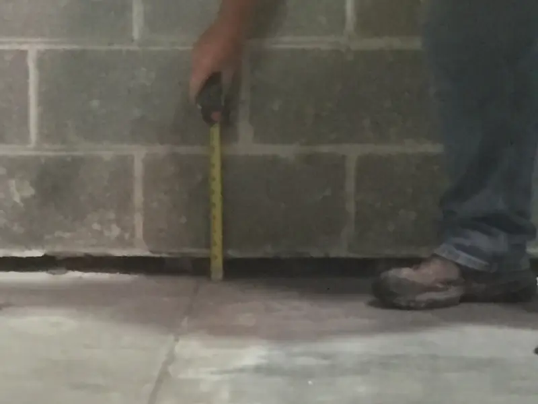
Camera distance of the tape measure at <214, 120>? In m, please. about 1.928m
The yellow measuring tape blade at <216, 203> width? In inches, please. about 0.9in
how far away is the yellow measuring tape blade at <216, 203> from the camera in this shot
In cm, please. about 196.3cm
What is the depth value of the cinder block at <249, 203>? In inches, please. about 78.3in
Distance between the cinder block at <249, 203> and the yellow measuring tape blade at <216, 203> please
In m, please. about 0.069m
